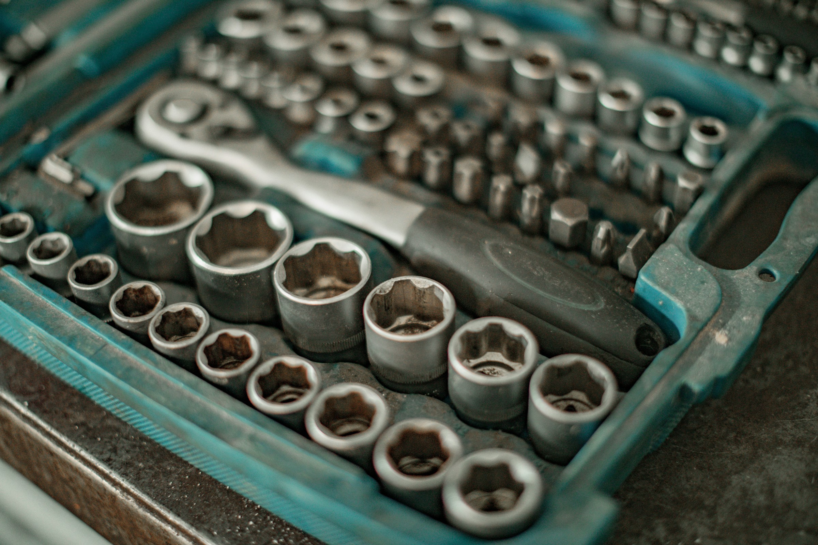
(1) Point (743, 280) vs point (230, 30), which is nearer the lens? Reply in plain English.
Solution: Point (743, 280).
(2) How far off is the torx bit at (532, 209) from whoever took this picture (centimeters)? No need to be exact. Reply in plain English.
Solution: The camera is 34 centimeters from the torx bit at (532, 209).
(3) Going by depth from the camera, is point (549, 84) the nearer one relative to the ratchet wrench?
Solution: No.
